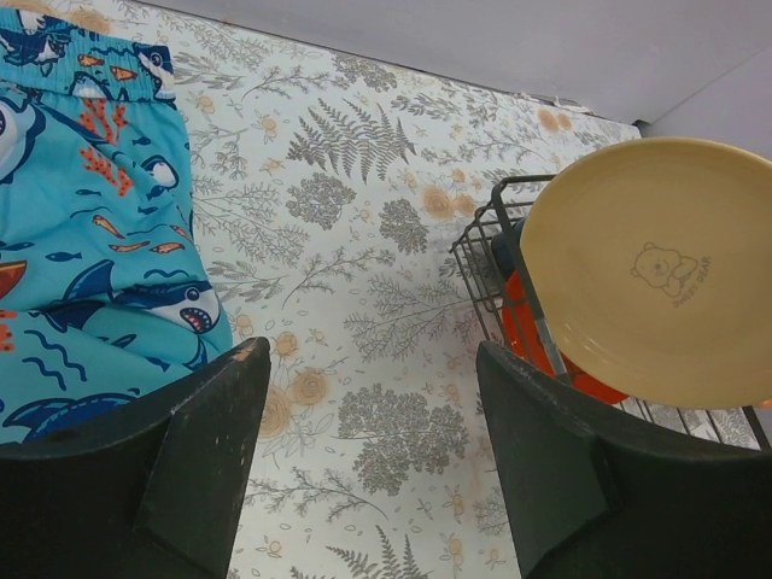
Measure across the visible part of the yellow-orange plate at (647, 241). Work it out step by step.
Real span ≈ 16.8 cm
Edge pixels: (646, 139), (646, 398)
Apparent span = 398 - 139 = 259 px
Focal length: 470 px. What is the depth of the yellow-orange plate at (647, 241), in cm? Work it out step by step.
Distance from the camera = focal length * real span / apparent span = 470 * 16.8 / 259 = 30.5 cm
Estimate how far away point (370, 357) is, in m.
0.41
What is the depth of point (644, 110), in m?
0.82
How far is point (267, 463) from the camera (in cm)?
34.4
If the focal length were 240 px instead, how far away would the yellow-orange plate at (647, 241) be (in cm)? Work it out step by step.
Distance from the camera = focal length * real span / apparent span = 240 * 16.8 / 259 = 15.6 cm
